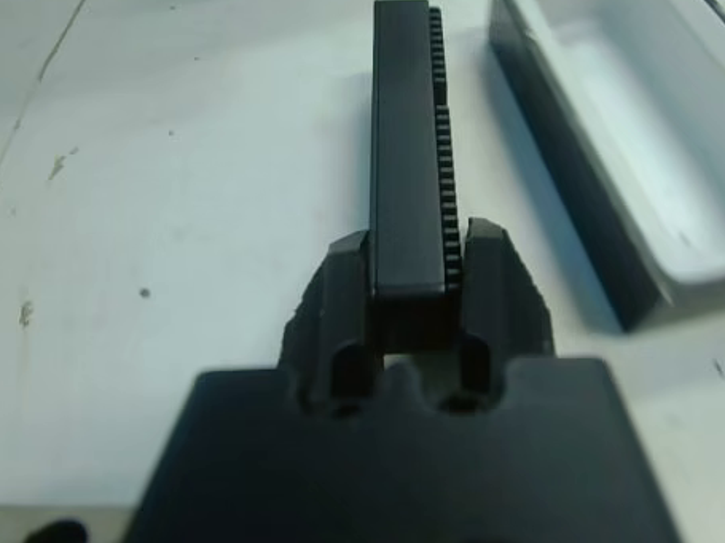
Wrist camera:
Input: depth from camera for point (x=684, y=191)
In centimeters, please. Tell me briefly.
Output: From the viewpoint of this photo, point (x=684, y=191) is 10.6 cm away.
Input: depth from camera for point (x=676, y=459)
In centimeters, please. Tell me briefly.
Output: From the viewpoint of this photo, point (x=676, y=459) is 8.6 cm away.
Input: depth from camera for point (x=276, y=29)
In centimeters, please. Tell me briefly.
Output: From the viewpoint of this photo, point (x=276, y=29) is 16.8 cm away.
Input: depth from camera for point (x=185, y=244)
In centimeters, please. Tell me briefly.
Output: From the viewpoint of this photo, point (x=185, y=244) is 13.2 cm away.
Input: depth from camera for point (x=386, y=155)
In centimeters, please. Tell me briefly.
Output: From the viewpoint of this photo, point (x=386, y=155) is 11.0 cm away.
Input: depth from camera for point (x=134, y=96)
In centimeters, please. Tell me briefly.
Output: From the viewpoint of this photo, point (x=134, y=96) is 16.4 cm away.
